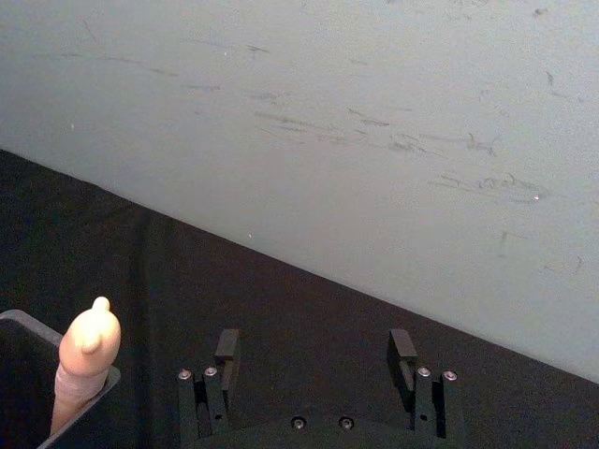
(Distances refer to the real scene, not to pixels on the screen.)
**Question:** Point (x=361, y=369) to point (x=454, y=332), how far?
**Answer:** About 11.5cm, straight-line.

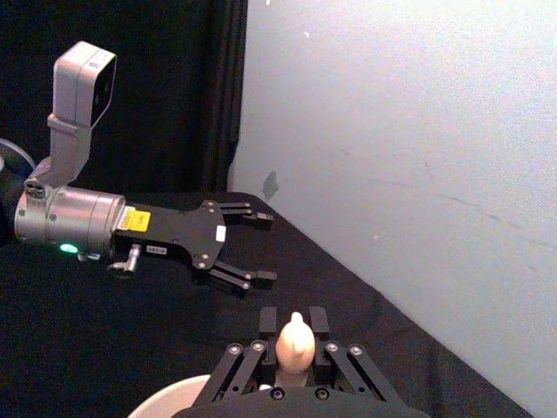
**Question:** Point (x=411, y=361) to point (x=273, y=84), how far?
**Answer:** About 61.3cm, straight-line.

